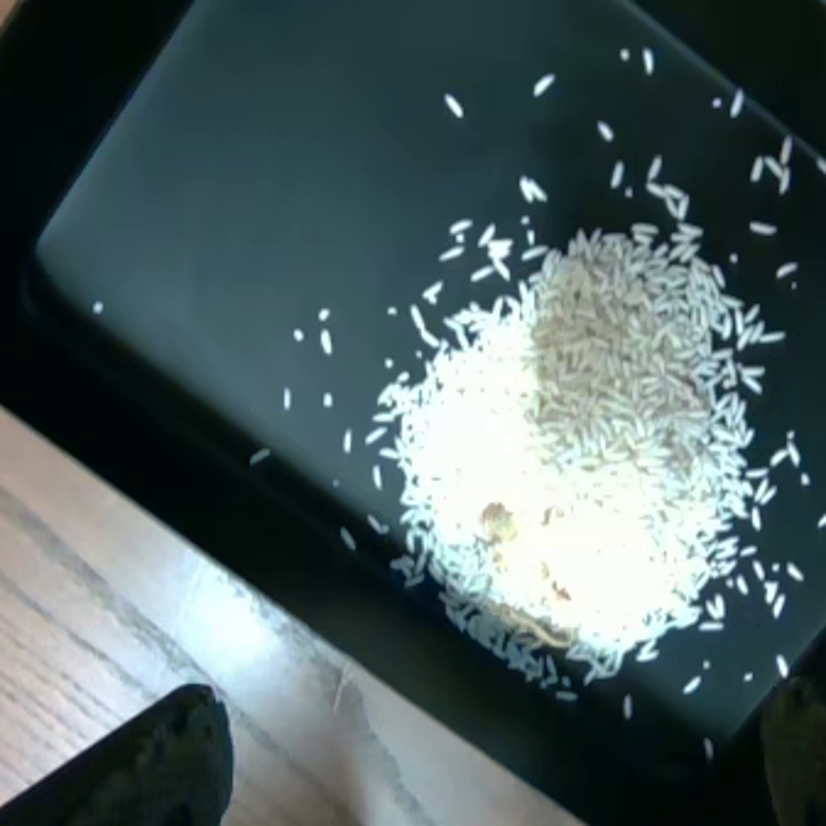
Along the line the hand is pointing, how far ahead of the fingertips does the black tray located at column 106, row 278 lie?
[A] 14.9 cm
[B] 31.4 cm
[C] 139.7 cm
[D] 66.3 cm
[A] 14.9 cm

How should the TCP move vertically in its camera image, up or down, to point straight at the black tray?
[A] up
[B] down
[A] up

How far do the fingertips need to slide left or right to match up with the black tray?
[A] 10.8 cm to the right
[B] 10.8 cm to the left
[B] 10.8 cm to the left

